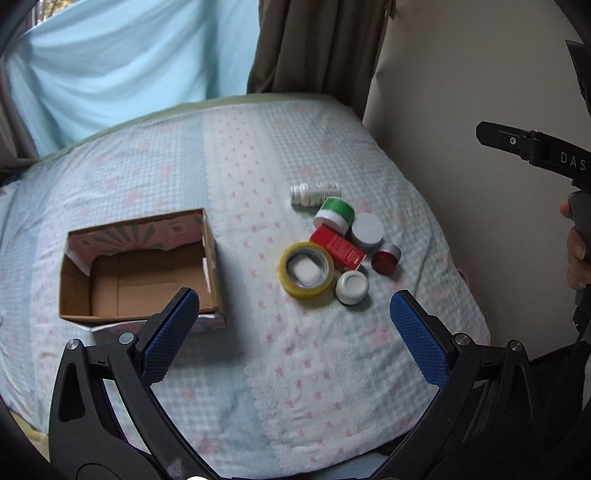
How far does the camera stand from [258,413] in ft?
0.876

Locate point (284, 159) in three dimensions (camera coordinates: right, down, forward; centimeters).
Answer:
(-2.9, -17.0, 56.2)

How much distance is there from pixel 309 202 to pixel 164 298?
0.345m

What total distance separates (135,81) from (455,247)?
4.495ft

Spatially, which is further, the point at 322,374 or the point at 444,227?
the point at 444,227

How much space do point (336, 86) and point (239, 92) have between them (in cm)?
44.3

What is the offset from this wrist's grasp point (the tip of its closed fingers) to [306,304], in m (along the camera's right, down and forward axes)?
(0.018, 0.103, 0.255)

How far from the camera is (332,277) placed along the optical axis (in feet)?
1.363

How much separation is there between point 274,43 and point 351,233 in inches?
26.94

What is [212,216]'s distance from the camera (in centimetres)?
45.6

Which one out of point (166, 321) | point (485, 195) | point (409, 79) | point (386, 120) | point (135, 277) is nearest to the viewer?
point (166, 321)

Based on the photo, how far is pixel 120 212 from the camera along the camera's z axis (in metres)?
0.424

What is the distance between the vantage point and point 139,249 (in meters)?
0.389

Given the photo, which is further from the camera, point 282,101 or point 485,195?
point 282,101

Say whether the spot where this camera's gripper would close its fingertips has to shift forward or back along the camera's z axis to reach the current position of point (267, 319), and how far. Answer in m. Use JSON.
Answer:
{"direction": "forward", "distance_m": 0.233}

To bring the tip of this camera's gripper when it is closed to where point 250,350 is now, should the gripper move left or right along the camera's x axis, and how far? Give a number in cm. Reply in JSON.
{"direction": "left", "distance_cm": 7.4}

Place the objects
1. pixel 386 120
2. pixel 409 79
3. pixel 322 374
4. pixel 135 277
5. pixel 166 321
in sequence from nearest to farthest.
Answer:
pixel 166 321, pixel 322 374, pixel 135 277, pixel 409 79, pixel 386 120

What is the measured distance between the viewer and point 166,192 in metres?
0.468

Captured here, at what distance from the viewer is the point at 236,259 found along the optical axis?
1.371ft

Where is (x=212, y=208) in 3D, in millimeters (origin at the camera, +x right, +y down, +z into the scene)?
(-178, -38, 464)

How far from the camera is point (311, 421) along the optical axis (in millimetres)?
266

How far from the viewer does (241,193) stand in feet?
1.613

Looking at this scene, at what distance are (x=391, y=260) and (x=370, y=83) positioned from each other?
2.483 ft

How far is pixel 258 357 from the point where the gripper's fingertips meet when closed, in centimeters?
27.1

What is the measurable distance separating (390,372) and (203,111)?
86.0 centimetres

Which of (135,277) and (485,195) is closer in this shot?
(135,277)

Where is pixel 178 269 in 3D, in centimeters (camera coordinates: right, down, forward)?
(-22.2, 8.1, 38.6)
